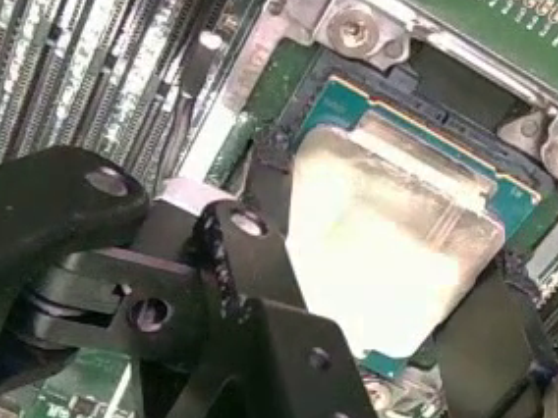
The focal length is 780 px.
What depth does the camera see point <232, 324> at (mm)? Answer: around 94 millimeters
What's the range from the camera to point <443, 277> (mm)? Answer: around 147 millimeters
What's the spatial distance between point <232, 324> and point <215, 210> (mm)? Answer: around 25 millimeters
